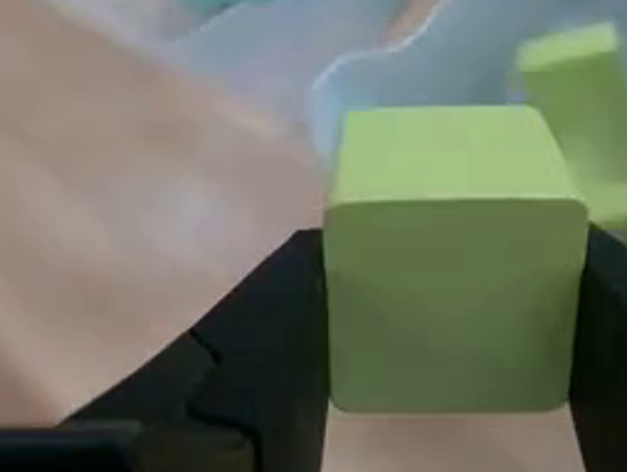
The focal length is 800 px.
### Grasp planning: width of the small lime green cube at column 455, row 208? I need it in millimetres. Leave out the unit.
29

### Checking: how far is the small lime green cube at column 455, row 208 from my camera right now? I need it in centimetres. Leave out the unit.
9.0

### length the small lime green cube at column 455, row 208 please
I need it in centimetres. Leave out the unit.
4.3

